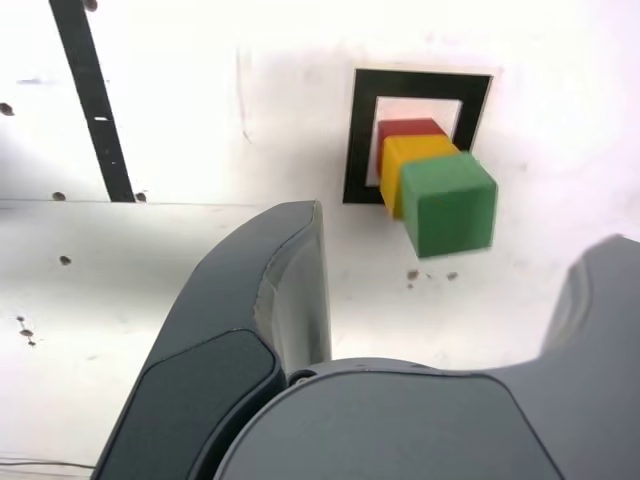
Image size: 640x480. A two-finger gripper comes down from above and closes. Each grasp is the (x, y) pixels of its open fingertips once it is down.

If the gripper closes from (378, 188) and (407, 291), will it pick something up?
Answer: No

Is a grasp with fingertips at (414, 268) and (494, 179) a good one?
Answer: No

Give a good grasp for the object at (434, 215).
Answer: [[408, 246], [471, 135]]

